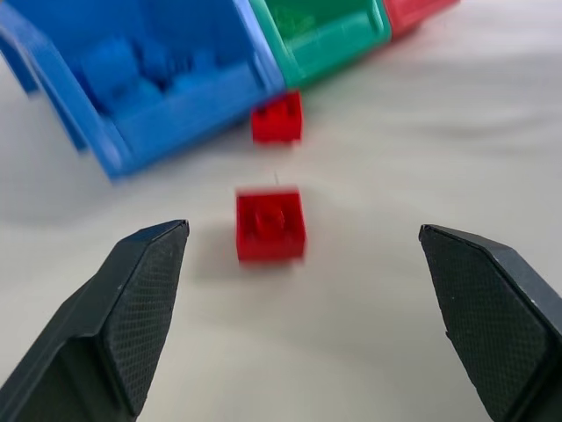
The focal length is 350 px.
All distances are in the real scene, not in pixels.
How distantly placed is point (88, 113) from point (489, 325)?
0.609 ft

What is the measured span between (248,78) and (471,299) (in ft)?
0.61

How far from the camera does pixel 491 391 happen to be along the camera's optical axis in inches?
2.73

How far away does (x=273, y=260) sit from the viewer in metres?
0.17

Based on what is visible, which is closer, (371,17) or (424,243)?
(424,243)

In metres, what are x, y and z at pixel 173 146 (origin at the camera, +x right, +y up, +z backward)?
(-0.059, 0.037, -0.192)

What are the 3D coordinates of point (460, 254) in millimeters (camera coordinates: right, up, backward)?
(43, -10, -82)

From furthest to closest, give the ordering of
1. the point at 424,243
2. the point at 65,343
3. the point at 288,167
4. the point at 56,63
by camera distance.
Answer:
the point at 288,167
the point at 56,63
the point at 424,243
the point at 65,343

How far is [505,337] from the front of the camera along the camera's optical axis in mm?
66

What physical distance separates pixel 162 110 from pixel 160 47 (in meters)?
0.14

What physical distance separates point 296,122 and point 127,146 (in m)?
0.10

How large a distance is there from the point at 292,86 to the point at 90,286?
0.654 ft

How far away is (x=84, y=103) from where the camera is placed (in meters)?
0.17

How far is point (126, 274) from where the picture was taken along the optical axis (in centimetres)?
6.7

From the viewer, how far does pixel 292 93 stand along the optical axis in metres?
0.23

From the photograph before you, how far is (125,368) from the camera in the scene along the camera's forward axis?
0.06m

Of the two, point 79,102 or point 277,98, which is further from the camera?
point 277,98

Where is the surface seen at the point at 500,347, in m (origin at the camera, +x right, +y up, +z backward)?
(0.044, -0.027, -0.067)

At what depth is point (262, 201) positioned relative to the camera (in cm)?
17.5

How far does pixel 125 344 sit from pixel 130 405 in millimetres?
13

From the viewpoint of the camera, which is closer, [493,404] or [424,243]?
[493,404]

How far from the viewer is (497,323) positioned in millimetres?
68

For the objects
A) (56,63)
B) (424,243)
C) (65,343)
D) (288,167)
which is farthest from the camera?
(288,167)
